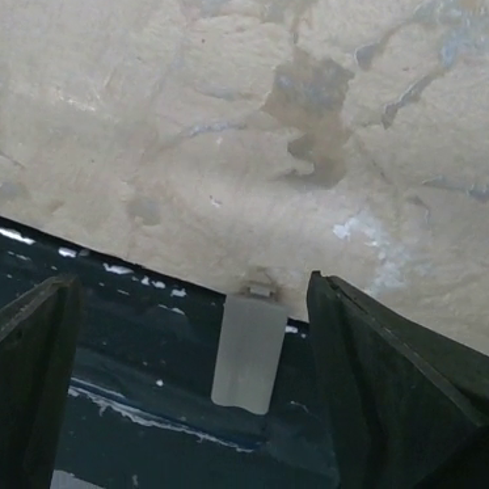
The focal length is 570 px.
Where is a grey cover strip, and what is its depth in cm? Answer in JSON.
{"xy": [249, 348], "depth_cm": 22.1}
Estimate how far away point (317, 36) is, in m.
0.18
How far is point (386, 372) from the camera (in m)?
0.09
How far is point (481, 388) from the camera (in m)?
0.07
